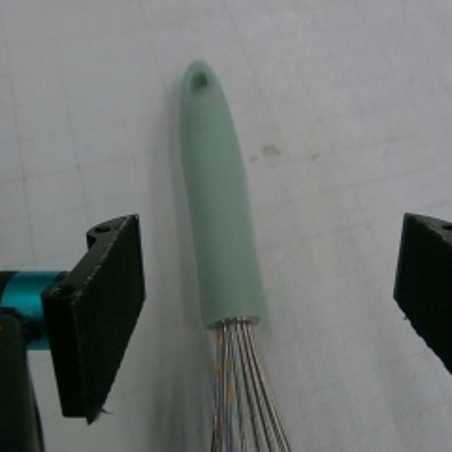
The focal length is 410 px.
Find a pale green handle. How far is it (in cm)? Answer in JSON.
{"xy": [228, 275], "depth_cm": 14.5}
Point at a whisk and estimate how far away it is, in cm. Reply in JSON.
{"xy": [249, 426], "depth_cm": 14.3}
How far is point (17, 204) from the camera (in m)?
0.17
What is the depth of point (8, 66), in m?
0.20
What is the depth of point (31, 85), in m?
0.20
